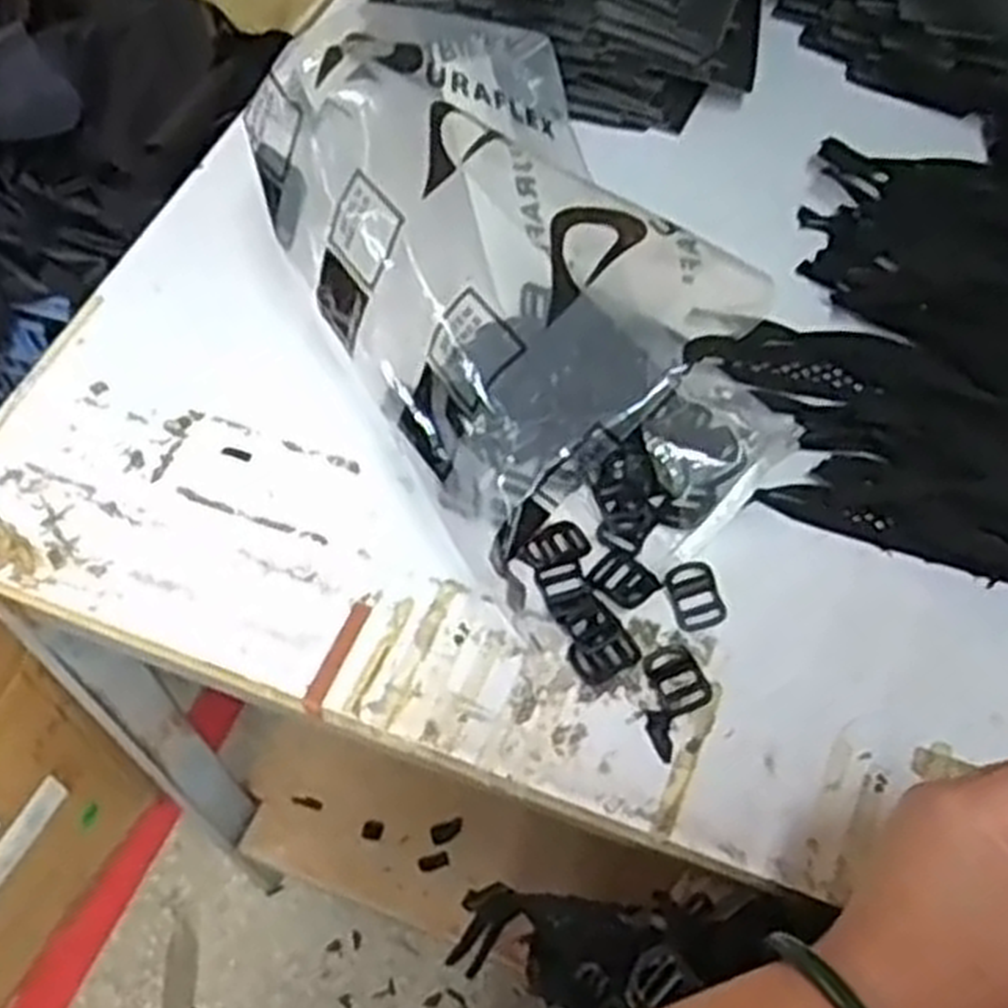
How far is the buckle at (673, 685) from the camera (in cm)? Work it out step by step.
Edges: (664, 646), (690, 713)
Real span ≈ 3.8 cm
Span in pixels = √((690 - 664)² + (713 - 646)²) = 72 px
Focal length ≈ 1110 px
Depth = focal length × real span / span in pixels = 1110 × 3.8 / 72 = 58.6 cm
